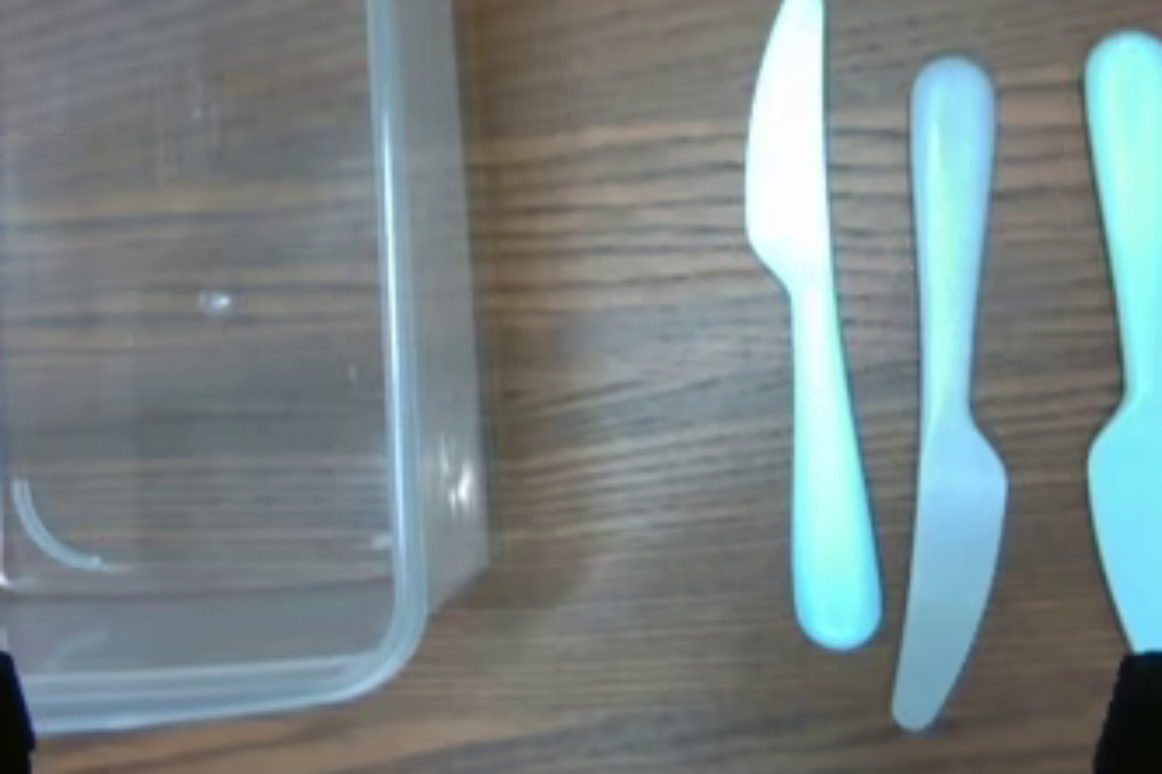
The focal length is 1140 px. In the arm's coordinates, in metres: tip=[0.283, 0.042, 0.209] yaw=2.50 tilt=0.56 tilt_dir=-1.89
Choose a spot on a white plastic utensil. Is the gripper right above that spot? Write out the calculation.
White plastic utensil: at (785, 159)
Where the gripper would land: (708, 505)
Error right in the image ≈ 0.022 m
Error up in the image ≈ 0.095 m
Image right, in the arm's axes = (cos(yaw), sin(yaw)) = (cos(2.50), sin(2.50)) = (-0.801, 0.598)
Image up, in the arm's axes = (-sin(yaw), cos(yaw)) = (-0.598, -0.801)
Move = error right × image right + error up × image up = 0.022 × (-0.801, 0.598) + 0.095 × (-0.598, -0.801) = (-0.074, -0.063) m
Goal = tip + move = (0.283, 0.042) + (-0.074, -0.063) = (0.209, -0.021) m
Length of the move = √((-0.074)² + (-0.063)²) = 0.097 m
Lined up (within 0.02 m)? 0.097 ≥ 0.02, so no
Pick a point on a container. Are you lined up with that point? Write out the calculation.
Container: at (71, 415)
Where the gripper would land: (708, 505)
Error right in the image ≈ -0.198 m
Error up in the image ≈ 0.023 m
Image right, in the arm's axes = (cos(yaw), sin(yaw)) = (cos(2.50), sin(2.50)) = (-0.801, 0.598)
Image up, in the arm's axes = (-sin(yaw), cos(yaw)) = (-0.598, -0.801)
Move = error right × image right + error up × image up = -0.198 × (-0.801, 0.598) + 0.023 × (-0.598, -0.801) = (0.145, -0.137) m
Goal = tip + move = (0.283, 0.042) + (0.145, -0.137) = (0.428, -0.095) m
Length of the move = √(0.145² + (-0.137)²) = 0.199 m
Lined up (within 0.02 m)? 0.199 ≥ 0.02, so no
